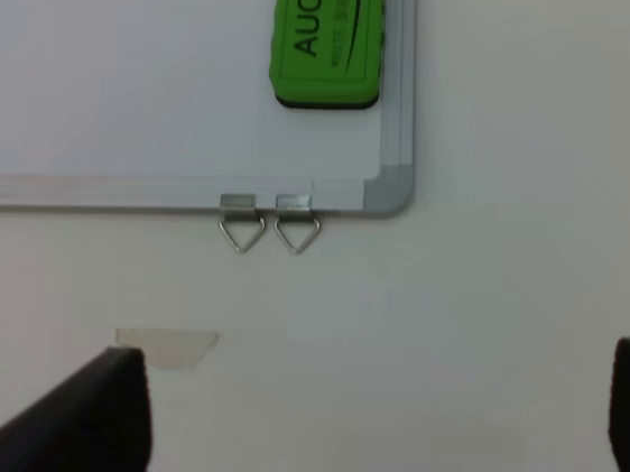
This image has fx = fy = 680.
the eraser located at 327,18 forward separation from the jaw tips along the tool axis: 28 centimetres
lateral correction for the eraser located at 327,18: left
